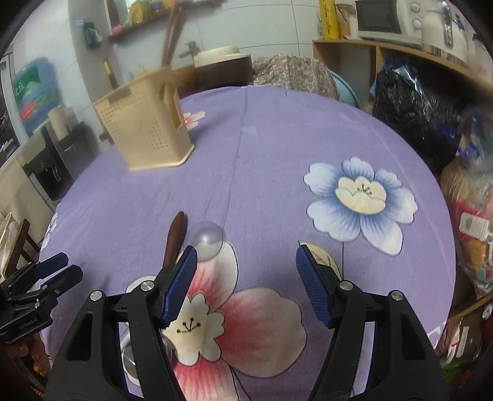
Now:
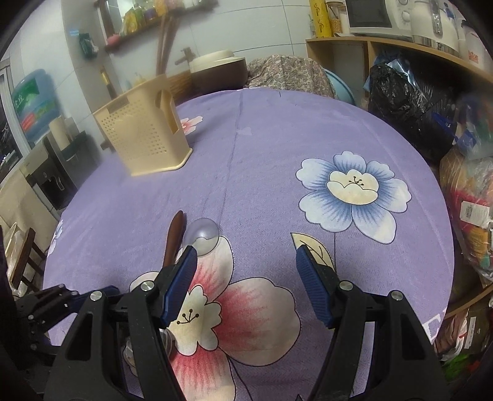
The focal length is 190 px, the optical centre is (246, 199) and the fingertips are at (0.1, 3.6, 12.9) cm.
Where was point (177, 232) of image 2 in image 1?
[178, 233]
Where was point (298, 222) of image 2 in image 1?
[306, 230]
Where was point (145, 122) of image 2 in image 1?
[147, 115]
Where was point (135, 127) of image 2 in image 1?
[136, 120]
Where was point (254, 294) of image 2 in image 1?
[259, 304]
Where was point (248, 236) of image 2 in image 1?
[253, 242]
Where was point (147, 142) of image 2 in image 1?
[148, 136]
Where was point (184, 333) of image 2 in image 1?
[184, 342]
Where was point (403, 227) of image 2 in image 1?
[409, 238]
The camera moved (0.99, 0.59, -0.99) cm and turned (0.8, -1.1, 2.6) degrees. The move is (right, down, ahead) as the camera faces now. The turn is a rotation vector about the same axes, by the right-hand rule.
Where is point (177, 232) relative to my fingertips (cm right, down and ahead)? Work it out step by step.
In image 1: (178, 233)
Lens distortion: small
With the camera's turn undone = (178, 233) rotated by (-0.8, 1.1, -2.6) degrees = (184, 238)
Disparity in x = 184 - 177 = 7 px, too small to triangulate
Depth ≈ 18.9 cm
Right of the camera ≈ -7.3 cm
Down from the camera ≈ 3.4 cm
From the fingertips = (right, down, depth) - fingertips = (-7.3, 3.4, 18.9) - (0.1, 3.6, 12.9) = (-7.4, -0.2, 6.0) cm
Between the fingers? no
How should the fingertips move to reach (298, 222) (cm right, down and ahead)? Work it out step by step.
In image 1: (306, 230)
Lens distortion: small
With the camera's turn undone = (306, 230) rotated by (-0.8, 1.1, -2.6) degrees = (312, 230)
Disparity in x = 312 - 298 = 14 px
Pixels from centre = 312 - 246 = 66 px
Depth = (focal length * move right - pixels from centre * move ahead) / disparity = (190 * 0.99 - 66 * (-0.99)) / 14 = (188.1 - (-65.34)) / 14 = 253.44 / 14 = 18.1 cm
Right of the camera ≈ 5.1 cm
Down from the camera ≈ 2.3 cm
From the fingertips = (right, down, depth) - fingertips = (5.1, 2.3, 18.1) - (0.1, 3.6, 12.9) = (5.0, -1.3, 5.2) cm
Between the fingers? no
